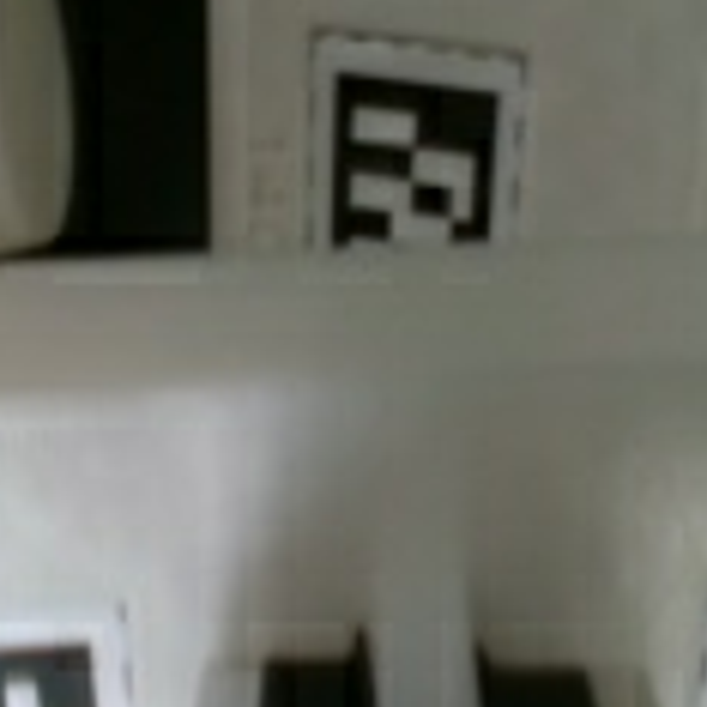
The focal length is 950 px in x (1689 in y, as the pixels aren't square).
Q: I want to know how far the point at (274, 667) is from the camera. I need it in centimetres. Reply in plain English.
A: 7.6 centimetres from the camera.
Q: Please tell me the depth of the point at (63, 51) as seen from the camera. I need it in centimetres. Reply in plain English.
A: 10.5 centimetres, roughly.
Q: Who's closer to the camera, the point at (510, 99) or the point at (673, 631)? Reply in plain English.
A: Should be the point at (673, 631).
Q: Compute the depth of the point at (625, 57) in camera coordinates. I need it in centimetres. Reply in plain English.
A: It's about 11.4 centimetres away.
